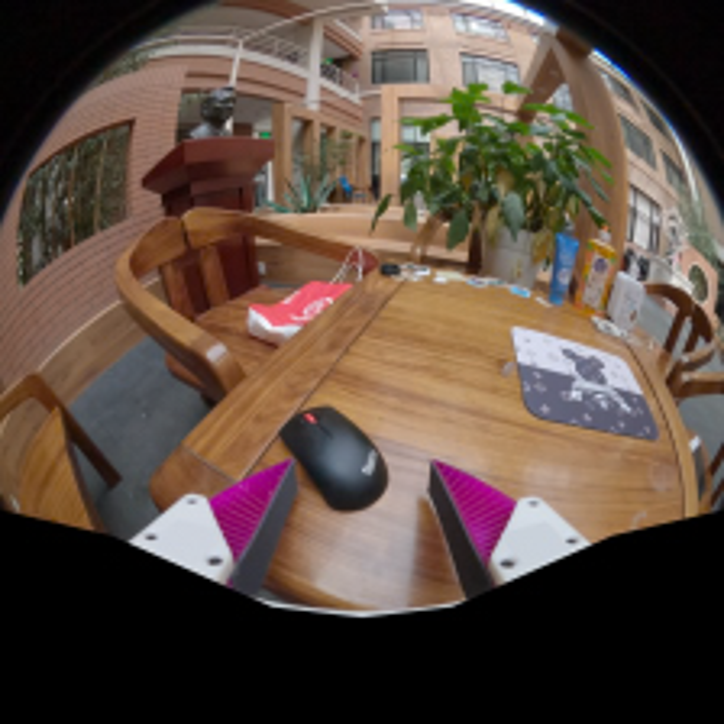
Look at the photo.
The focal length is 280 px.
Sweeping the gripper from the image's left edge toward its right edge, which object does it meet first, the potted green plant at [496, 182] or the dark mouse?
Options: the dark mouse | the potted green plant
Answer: the dark mouse
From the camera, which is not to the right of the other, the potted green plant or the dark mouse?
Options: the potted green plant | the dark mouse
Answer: the dark mouse
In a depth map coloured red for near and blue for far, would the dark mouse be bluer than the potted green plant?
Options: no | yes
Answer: no
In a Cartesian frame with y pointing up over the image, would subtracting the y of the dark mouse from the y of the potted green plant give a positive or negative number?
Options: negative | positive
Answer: positive
